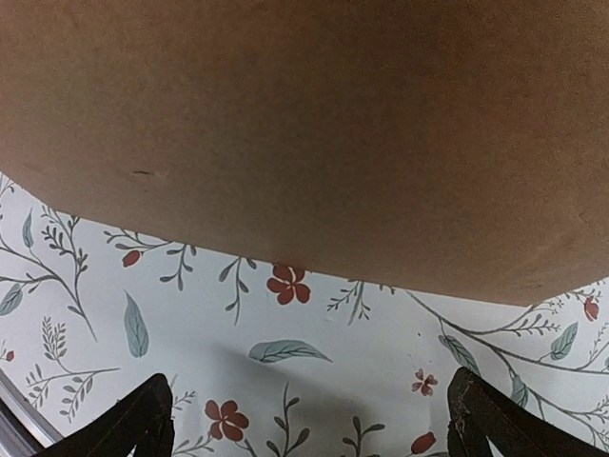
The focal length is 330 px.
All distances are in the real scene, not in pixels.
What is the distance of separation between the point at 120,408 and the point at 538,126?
10.9cm

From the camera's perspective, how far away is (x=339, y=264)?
118mm

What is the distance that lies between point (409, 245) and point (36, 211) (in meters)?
0.210

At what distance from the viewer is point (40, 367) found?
119 millimetres

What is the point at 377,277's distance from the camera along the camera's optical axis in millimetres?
122

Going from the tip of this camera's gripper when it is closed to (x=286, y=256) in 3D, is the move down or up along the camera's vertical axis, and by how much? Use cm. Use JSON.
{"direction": "up", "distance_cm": 4.1}

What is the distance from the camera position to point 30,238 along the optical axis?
14.9 centimetres

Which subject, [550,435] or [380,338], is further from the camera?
[380,338]

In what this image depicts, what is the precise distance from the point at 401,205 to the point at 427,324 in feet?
0.241

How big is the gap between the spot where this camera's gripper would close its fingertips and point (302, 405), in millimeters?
26

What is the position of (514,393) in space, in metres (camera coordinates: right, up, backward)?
(0.090, -0.072, -0.107)

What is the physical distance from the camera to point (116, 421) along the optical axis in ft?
0.202

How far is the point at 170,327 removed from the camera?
12.7 centimetres

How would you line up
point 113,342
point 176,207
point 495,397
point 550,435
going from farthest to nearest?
point 113,342 → point 176,207 → point 495,397 → point 550,435

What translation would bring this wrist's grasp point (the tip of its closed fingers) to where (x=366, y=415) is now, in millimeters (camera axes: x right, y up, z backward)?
(23, -21, -17)

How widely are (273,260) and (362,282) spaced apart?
38 mm

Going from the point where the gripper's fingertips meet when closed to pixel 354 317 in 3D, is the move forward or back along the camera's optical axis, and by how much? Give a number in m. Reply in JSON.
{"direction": "forward", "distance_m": 0.033}

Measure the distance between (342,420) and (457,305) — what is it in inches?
2.64

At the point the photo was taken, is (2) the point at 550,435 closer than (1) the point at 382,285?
Yes

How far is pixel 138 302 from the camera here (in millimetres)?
132

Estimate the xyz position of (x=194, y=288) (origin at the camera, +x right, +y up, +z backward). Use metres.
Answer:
(-0.048, -0.027, -0.134)

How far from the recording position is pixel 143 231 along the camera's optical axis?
0.142 meters

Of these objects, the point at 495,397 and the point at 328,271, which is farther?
the point at 328,271

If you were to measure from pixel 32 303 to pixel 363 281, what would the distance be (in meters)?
0.176

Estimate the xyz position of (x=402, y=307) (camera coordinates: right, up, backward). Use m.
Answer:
(0.040, -0.033, -0.126)

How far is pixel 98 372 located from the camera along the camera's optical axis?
11.9 centimetres

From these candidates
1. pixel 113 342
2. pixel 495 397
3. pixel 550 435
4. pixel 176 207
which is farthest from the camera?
pixel 113 342
